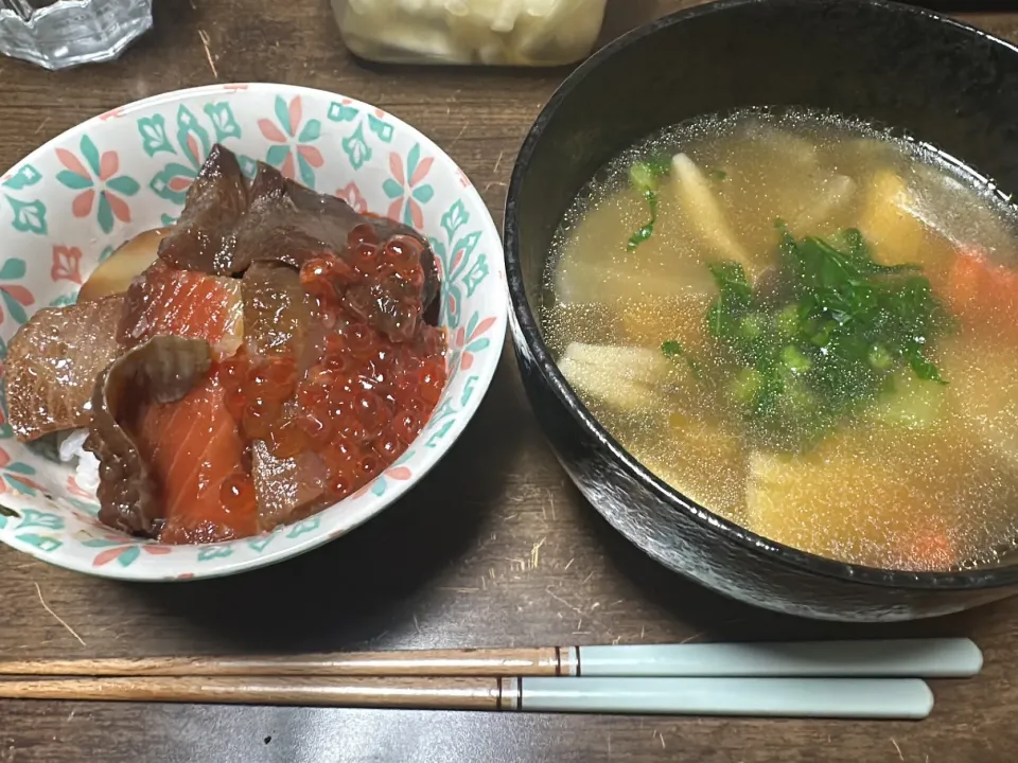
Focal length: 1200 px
Taking depth into account, what's the distance between the tuna sashimi slice @ (59, 366) and the salmon sashimi slice @ (198, 466)? No need to be exact.
Answer:
About 5cm.
So how far is the green leafy vegetable in soup @ (820, 335) from the spot at pixel (608, 321)? No need to be exact.
Answer:
About 5cm.
What's the camera's distance to the green leafy vegetable in soup @ (820, 335)? No need to be exact.
Answer:
About 28cm.
the depth at the salmon sashimi slice @ (198, 466)? No need to be exact.
Answer:
About 28cm.
Checking: how far is the spot at pixel (340, 243) from my camera right now? No need to be exact.
Answer:
About 30cm.
Please compute the straight-line distance between the spot at pixel (796, 127) and the spot at pixel (340, 243). No need to be exact.
Answer:
About 12cm.
How far into the scene is the tuna sashimi slice @ (59, 366), counting from the camera? No need to be exact.
Answer:
About 29cm.
